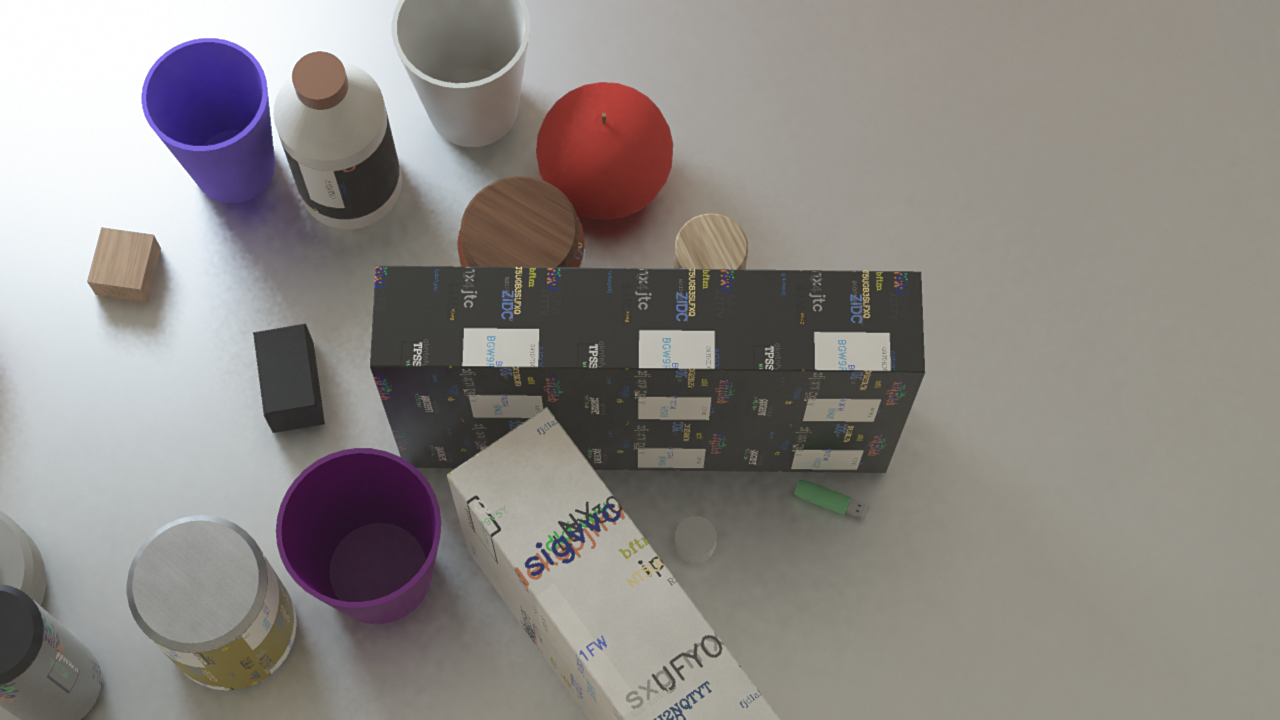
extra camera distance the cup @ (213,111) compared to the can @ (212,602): 19 cm
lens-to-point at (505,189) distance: 119 cm
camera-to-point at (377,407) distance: 125 cm
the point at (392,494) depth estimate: 118 cm
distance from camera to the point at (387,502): 120 cm
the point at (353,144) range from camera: 120 cm
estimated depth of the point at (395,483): 117 cm
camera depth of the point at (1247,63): 133 cm
